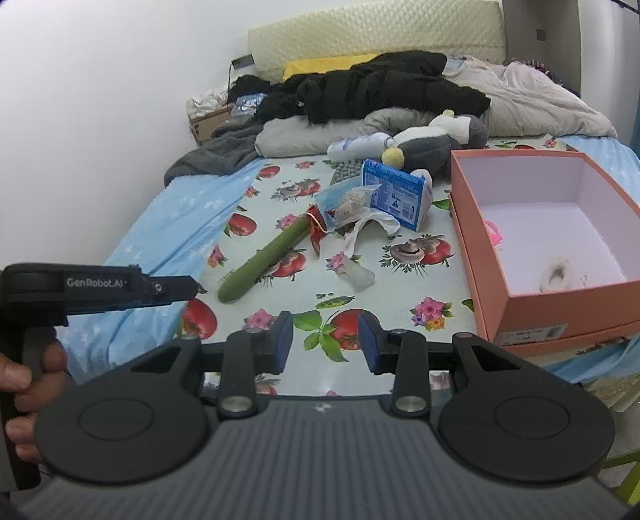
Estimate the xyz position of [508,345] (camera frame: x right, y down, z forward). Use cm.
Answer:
(20.5, 11.0, 27.5)

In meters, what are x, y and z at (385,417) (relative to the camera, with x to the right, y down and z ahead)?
(0.012, 0.034, 0.052)

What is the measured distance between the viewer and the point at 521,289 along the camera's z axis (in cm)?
36.1

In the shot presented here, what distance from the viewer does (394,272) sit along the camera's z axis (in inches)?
18.03

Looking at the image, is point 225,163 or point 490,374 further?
point 225,163

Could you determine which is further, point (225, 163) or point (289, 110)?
point (289, 110)

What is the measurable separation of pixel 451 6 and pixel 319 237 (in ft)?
6.590

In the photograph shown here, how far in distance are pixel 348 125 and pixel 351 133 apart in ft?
0.177

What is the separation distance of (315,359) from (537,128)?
2.971 feet

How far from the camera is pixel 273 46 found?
1.745m

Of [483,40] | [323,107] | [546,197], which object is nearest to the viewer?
[546,197]

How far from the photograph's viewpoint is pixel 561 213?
45.3 centimetres

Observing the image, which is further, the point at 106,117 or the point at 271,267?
the point at 106,117

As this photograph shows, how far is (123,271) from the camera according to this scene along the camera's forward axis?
137 millimetres

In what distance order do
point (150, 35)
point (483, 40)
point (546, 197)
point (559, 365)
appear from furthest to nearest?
1. point (483, 40)
2. point (150, 35)
3. point (546, 197)
4. point (559, 365)

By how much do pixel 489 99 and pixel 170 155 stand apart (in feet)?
5.764

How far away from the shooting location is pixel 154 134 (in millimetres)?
1484

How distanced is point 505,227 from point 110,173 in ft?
5.356

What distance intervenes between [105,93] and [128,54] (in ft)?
1.072

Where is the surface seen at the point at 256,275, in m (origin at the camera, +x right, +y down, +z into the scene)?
(-0.119, 0.049, 0.501)

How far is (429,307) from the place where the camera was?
0.390 m

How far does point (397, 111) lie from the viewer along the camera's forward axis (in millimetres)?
764

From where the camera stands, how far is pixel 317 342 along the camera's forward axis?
1.271ft
